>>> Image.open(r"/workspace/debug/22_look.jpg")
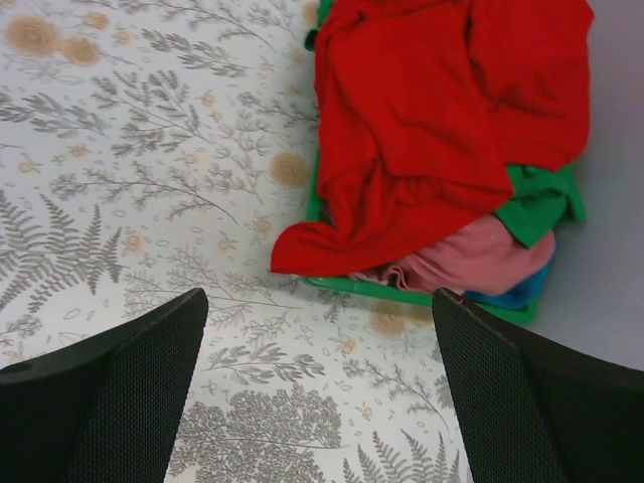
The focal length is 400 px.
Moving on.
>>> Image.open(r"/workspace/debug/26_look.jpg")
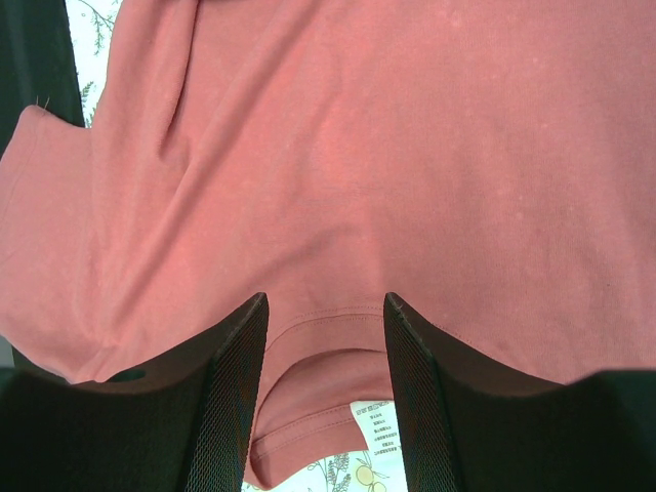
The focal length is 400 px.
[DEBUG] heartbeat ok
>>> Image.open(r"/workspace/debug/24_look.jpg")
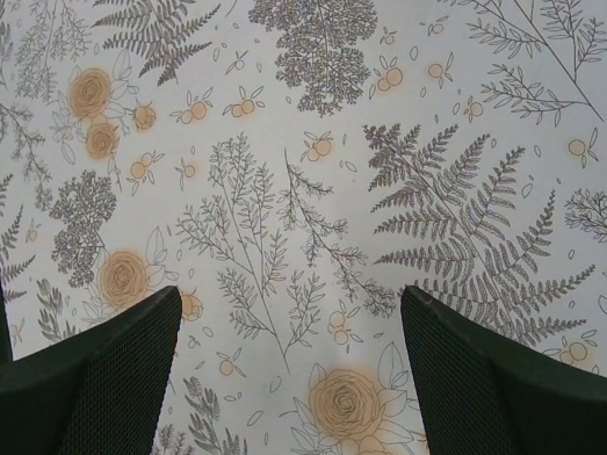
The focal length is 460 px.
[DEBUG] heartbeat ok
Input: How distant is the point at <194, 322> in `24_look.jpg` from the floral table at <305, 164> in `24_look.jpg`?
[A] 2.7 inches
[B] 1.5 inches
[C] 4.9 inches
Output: C
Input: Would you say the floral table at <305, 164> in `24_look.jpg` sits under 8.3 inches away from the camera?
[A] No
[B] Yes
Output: A
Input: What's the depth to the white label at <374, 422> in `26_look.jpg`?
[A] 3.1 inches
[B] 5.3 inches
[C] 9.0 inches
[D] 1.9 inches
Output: C
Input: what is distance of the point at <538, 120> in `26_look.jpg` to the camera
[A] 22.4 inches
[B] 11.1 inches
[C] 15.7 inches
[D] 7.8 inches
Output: D
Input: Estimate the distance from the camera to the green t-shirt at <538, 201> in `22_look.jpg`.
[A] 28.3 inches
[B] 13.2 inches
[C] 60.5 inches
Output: B
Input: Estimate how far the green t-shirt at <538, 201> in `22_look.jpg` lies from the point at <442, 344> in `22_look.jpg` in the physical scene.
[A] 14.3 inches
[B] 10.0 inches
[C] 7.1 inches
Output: B
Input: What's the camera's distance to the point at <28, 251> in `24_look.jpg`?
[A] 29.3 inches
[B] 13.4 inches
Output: B
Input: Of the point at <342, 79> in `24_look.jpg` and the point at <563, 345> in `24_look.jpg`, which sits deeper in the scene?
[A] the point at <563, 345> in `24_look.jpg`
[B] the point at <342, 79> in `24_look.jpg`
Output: B
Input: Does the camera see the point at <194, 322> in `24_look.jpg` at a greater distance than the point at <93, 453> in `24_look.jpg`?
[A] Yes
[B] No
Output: A
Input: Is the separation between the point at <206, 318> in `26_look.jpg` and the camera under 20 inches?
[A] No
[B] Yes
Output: B
